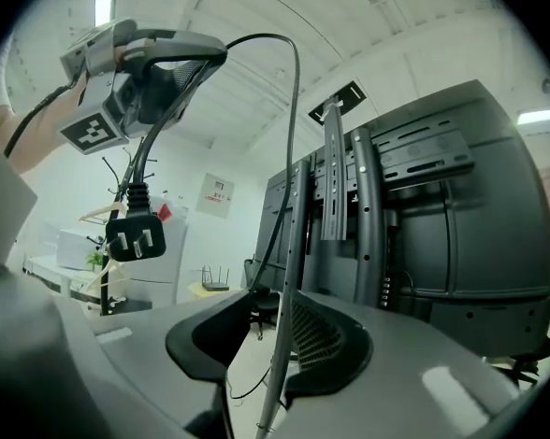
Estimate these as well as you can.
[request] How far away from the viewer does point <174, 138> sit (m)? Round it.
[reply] 1.76
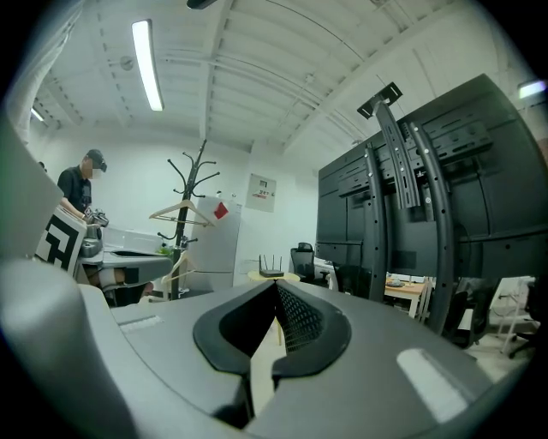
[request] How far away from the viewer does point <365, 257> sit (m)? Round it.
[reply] 0.48
